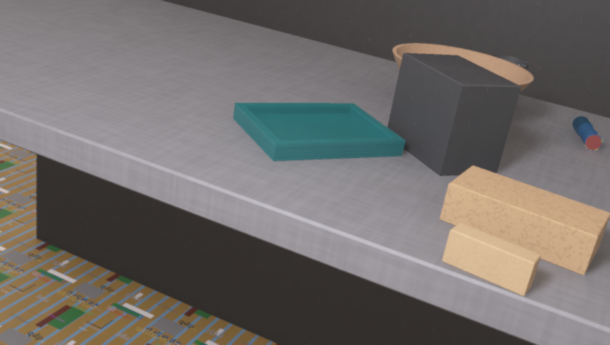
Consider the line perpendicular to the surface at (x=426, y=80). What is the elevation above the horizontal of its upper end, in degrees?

0

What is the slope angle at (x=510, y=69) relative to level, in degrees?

62

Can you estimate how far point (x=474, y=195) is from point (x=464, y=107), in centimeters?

11

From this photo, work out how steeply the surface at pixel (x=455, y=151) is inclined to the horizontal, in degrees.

90

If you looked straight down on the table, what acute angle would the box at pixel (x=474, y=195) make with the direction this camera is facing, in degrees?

62

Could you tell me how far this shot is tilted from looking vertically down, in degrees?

67

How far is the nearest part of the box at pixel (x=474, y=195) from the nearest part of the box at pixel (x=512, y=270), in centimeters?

4

